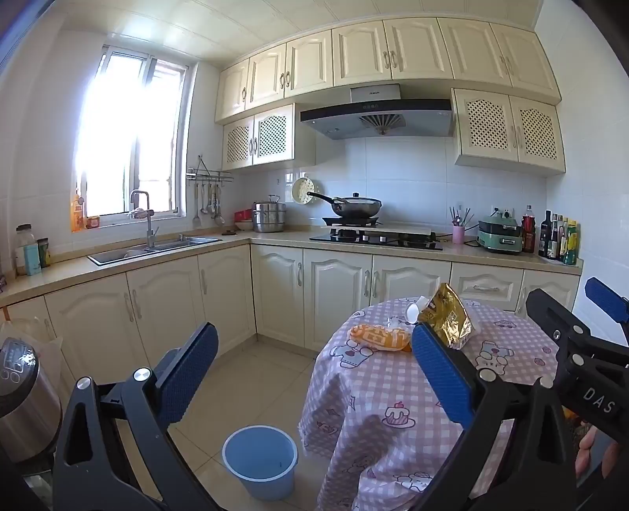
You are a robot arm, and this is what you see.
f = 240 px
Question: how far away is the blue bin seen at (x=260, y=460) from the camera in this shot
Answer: 673 millimetres

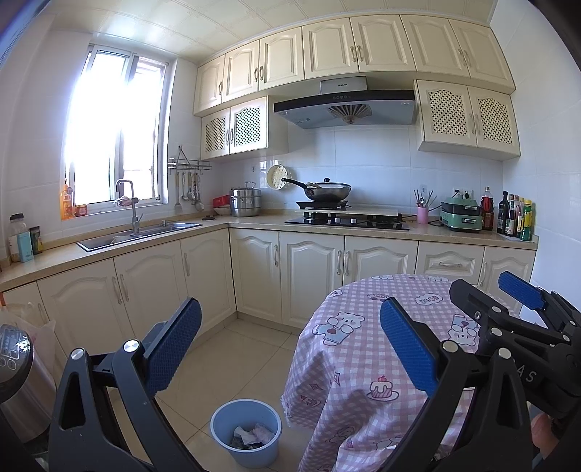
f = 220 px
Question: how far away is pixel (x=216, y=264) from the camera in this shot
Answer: 1452 millimetres

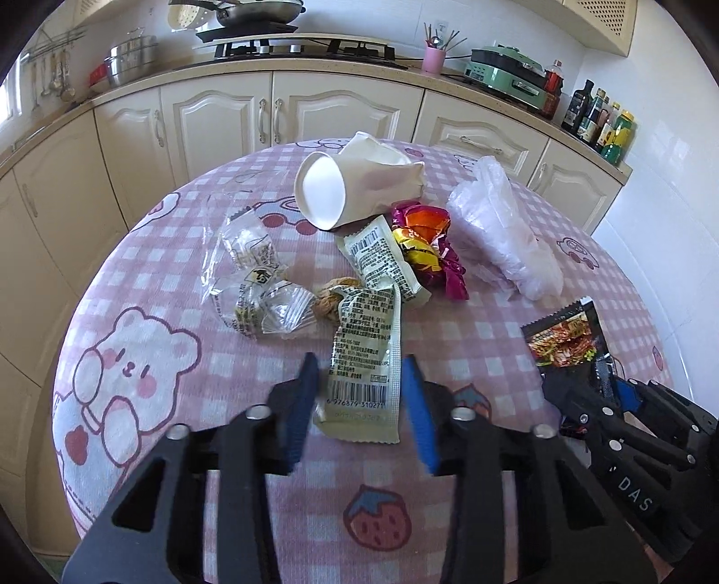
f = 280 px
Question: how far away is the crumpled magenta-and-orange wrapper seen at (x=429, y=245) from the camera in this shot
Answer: 156 millimetres

